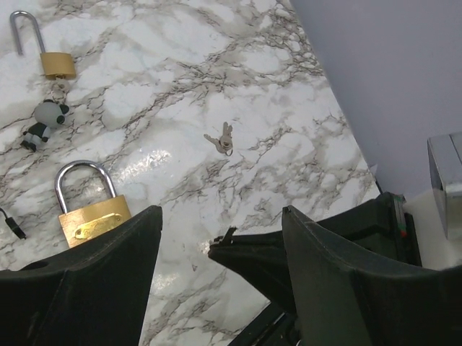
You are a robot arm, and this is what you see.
Question: Suppose a half-photo thumbnail must include the panda charm. Which half, right or left, should it show?
Answer: left

Question: If y grows downward from the top of the photo, does the panda charm have a smaller y than the brass padlock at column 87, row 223?
Answer: yes

